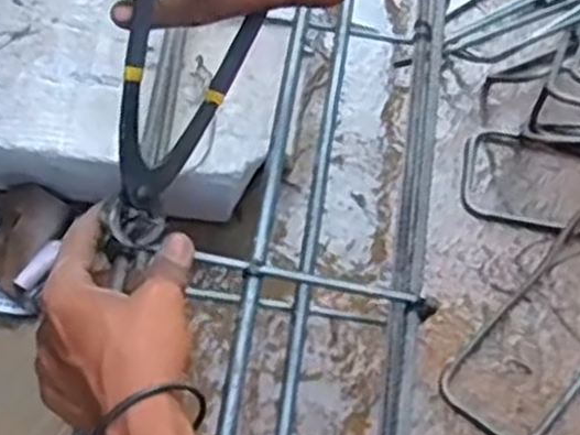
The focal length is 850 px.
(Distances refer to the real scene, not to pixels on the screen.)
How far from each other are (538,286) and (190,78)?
0.959 ft

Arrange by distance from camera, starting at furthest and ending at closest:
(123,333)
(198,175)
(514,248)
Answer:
1. (514,248)
2. (198,175)
3. (123,333)

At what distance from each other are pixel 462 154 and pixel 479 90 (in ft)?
0.20

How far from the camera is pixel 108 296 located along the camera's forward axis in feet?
1.37

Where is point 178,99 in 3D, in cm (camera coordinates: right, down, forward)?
(-8.0, -8.4, 60.1)

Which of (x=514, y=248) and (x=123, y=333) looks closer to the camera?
(x=123, y=333)

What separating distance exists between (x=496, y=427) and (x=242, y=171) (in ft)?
0.80

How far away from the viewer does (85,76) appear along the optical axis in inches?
23.94

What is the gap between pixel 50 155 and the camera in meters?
0.58

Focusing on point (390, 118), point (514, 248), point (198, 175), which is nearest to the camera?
point (198, 175)

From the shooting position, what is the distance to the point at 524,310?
0.63 meters

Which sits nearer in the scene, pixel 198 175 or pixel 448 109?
pixel 198 175

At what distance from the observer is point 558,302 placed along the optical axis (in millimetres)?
633

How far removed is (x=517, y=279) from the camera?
2.092ft

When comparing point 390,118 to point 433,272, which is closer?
point 433,272

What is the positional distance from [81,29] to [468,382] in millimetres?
377

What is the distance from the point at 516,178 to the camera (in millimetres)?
673

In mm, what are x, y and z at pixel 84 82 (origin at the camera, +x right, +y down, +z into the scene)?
(-149, -98, 606)

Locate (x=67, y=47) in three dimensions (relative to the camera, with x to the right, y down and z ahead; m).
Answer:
(-0.165, -0.126, 0.618)

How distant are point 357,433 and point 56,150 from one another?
28.3 centimetres

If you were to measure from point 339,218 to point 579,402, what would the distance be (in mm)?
209

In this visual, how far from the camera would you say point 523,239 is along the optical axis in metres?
0.65

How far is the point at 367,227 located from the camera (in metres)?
0.65
